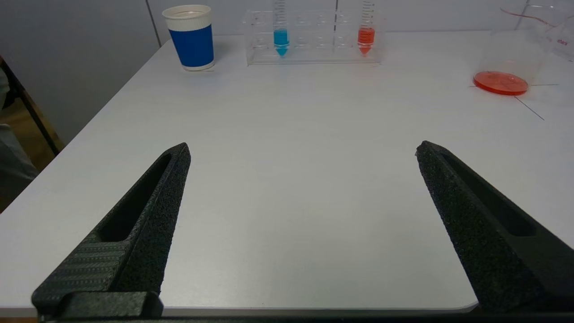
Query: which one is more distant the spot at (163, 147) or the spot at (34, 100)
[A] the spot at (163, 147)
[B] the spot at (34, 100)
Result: [B]
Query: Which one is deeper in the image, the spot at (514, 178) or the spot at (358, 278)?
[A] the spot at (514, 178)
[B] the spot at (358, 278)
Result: [A]
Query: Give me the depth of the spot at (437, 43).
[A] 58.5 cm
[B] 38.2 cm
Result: [A]
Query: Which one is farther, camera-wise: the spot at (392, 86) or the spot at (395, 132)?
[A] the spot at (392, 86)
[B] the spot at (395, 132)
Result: [A]
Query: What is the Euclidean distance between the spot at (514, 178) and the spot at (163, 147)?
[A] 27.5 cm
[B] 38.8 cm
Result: [B]
